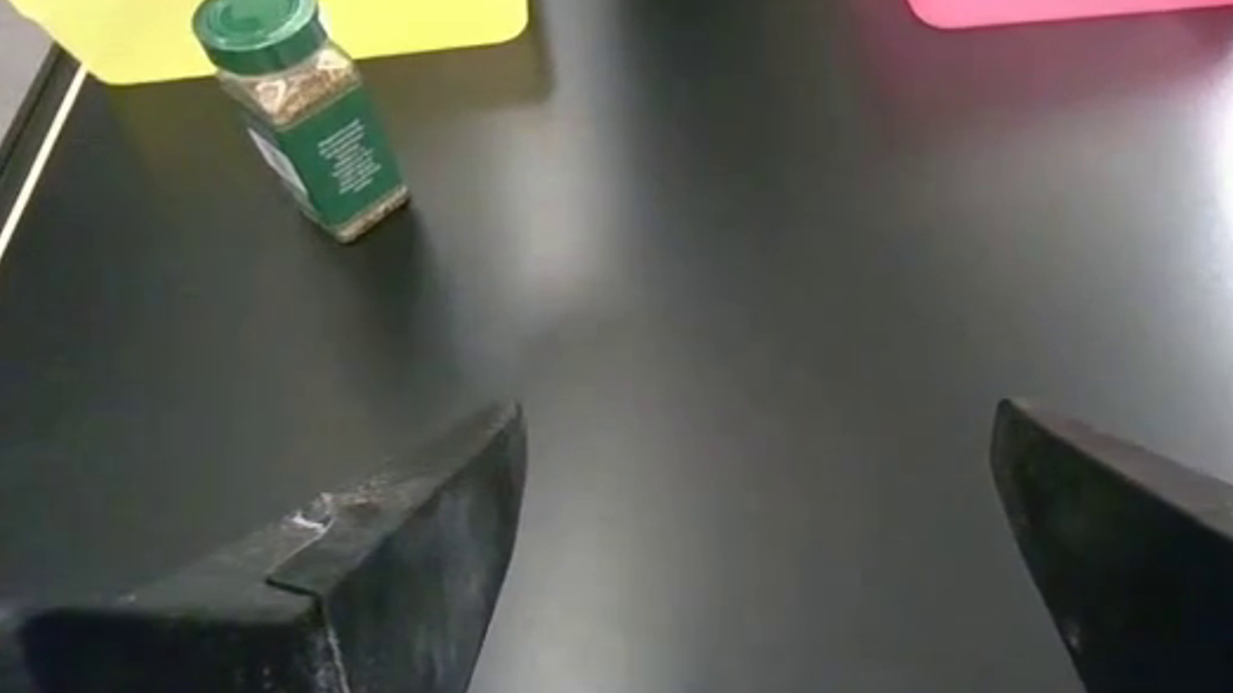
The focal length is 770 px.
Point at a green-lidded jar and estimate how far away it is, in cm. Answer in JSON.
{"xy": [288, 74], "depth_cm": 29.1}
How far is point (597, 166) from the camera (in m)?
0.388
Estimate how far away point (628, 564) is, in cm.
28.0
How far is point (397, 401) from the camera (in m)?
0.314
